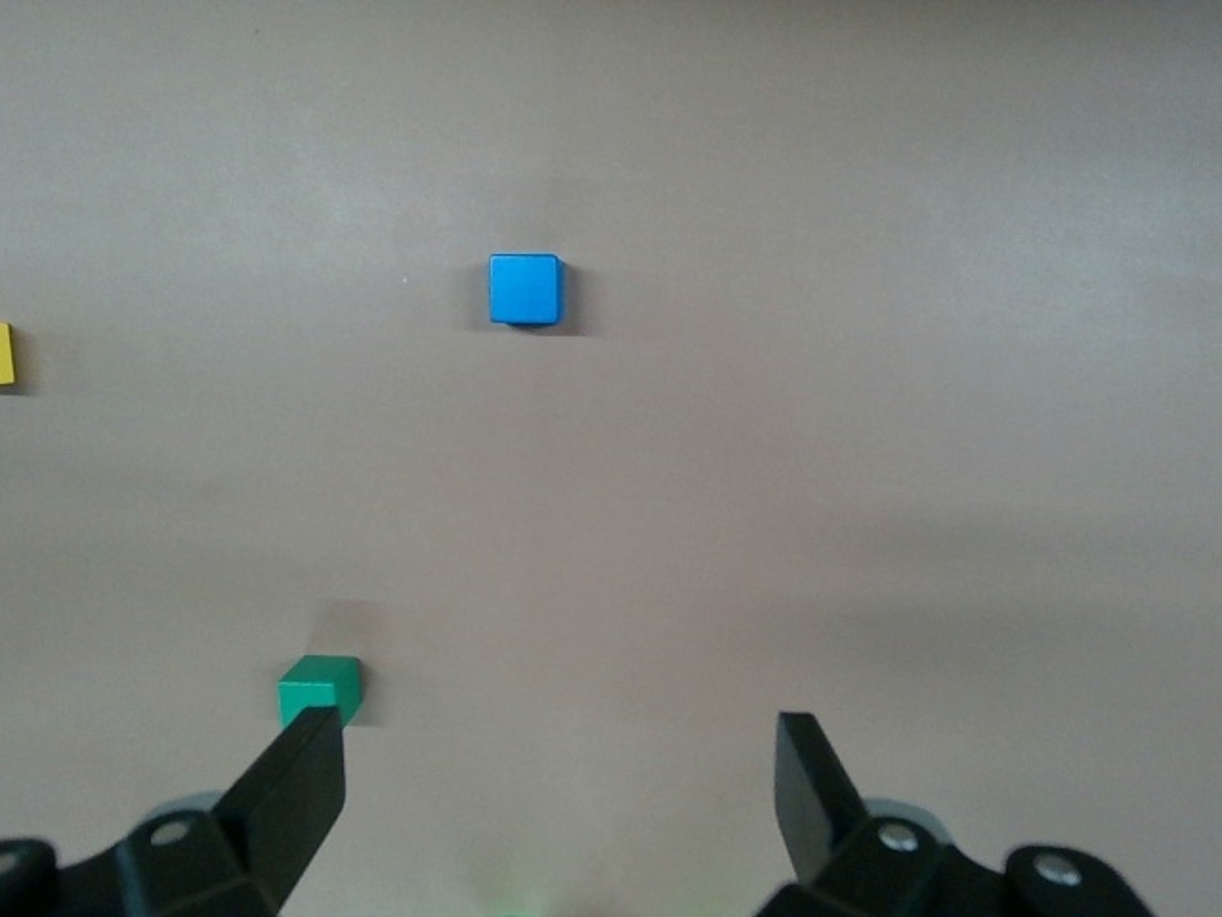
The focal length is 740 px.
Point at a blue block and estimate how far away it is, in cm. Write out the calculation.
Position in the image: (524, 281)
Opposite edges: (489, 290), (562, 290)
Apparent span = 562 - 489 = 73 px
Real span ≈ 5.3 cm
Depth = focal length · real span / apparent span = 740 · 5.3 / 73 = 53.7 cm
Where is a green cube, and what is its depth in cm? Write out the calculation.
Position in the image: (319, 679)
Opposite edges: (279, 691), (359, 688)
Apparent span = √((359 - 279)² + (691 - 688)²) = 80 px
Real span ≈ 6.4 cm
Depth = focal length · real span / apparent span = 740 · 6.4 / 80 = 59.2 cm
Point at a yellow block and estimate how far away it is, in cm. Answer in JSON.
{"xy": [6, 333], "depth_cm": 60.4}
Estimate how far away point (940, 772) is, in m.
0.650
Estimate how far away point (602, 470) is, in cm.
61.3
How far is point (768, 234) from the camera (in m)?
0.572
